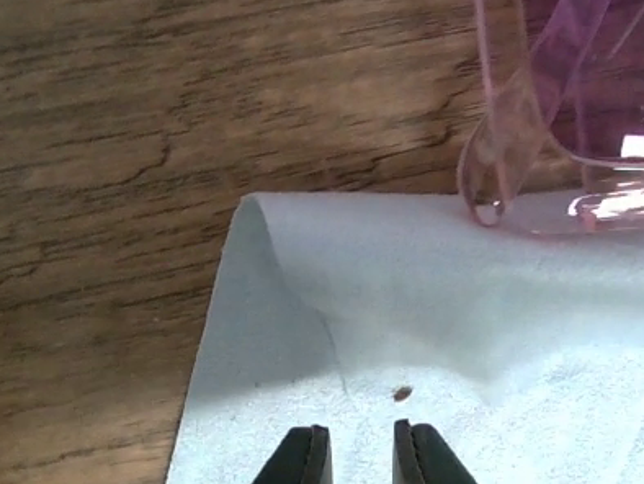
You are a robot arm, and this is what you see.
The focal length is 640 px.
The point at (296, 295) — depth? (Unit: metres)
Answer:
0.102 m
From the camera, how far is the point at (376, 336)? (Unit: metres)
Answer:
0.106 m
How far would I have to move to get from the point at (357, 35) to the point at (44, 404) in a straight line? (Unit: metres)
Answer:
0.080 m
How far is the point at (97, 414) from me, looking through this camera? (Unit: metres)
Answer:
0.113 m
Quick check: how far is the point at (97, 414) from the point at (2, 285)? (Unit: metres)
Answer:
0.027 m
